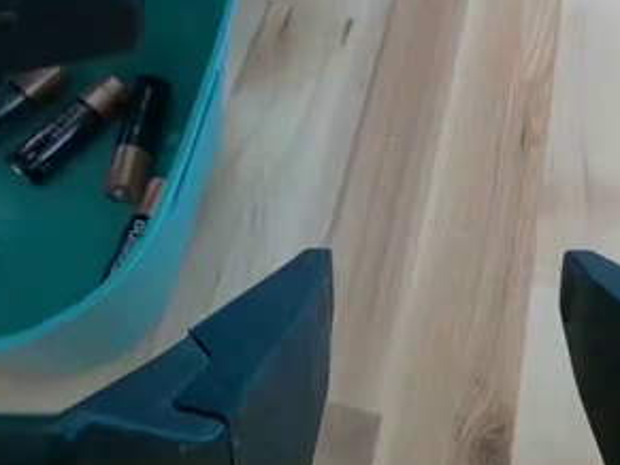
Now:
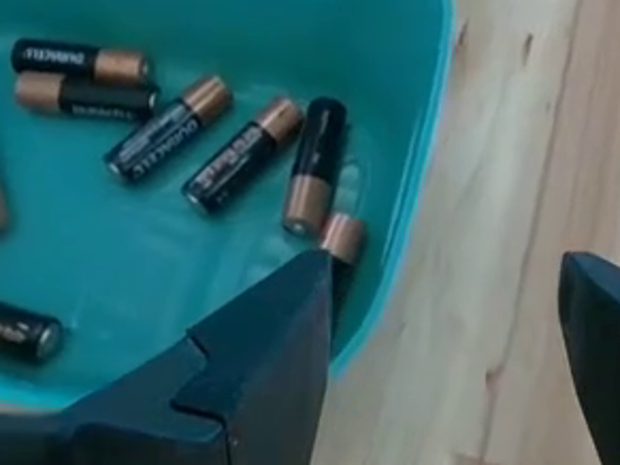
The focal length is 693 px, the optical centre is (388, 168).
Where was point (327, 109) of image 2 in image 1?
[149, 85]
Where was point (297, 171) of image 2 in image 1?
[120, 142]
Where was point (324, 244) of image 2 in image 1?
[143, 207]
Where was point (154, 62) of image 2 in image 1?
out of view
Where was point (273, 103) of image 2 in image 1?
[100, 81]
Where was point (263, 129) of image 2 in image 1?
[88, 104]
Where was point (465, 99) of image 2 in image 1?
[286, 76]
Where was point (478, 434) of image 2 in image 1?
hidden
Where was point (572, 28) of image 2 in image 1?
[388, 13]
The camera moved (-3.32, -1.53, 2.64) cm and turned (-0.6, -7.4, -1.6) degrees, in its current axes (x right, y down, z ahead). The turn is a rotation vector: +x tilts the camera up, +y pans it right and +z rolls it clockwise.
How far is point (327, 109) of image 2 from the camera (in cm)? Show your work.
Same point in image 1: (149, 85)
Lens distortion: small
With the camera's turn undone = (149, 85) rotated by (0.6, 7.4, 1.6) degrees = (248, 75)
Parallax in x = 248 − 327 = -79 px
Pixels from centre = 248 − 388 = -140 px
Depth = (focal length × move right − pixels from centre × move ahead) / parallax = (693 × (-3.32) − (-140) × 2.64) / (-79) = (-2300.76 − (-369.6)) / (-79) = -1931.16 / (-79) = 24.4 cm
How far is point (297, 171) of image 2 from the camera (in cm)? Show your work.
Same point in image 1: (120, 142)
Lens distortion: small
With the camera's turn undone = (120, 142) rotated by (0.6, 7.4, 1.6) degrees = (219, 130)
Parallax in x = 219 − 297 = -78 px
Pixels from centre = 219 − 388 = -169 px
Depth = (focal length × move right − pixels from centre × move ahead) / parallax = (693 × (-3.32) − (-169) × 2.64) / (-78) = (-2300.76 − (-446.16)) / (-78) = -1854.6 / (-78) = 23.8 cm
